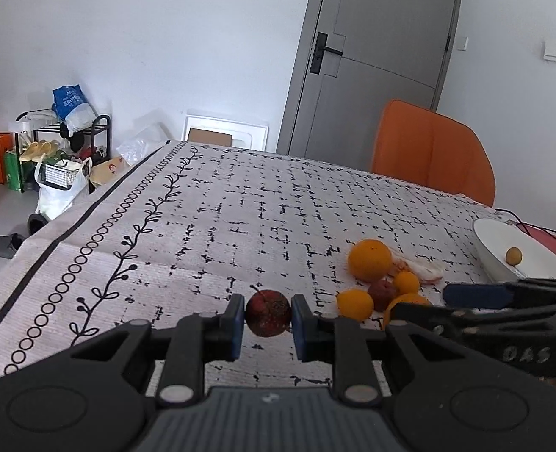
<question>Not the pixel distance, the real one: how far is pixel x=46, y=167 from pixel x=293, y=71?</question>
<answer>55.5 in</answer>
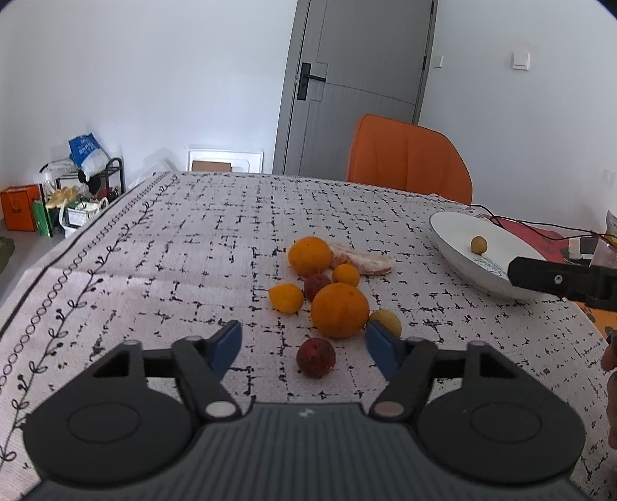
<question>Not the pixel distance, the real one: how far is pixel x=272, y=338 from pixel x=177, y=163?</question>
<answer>68.1 in</answer>
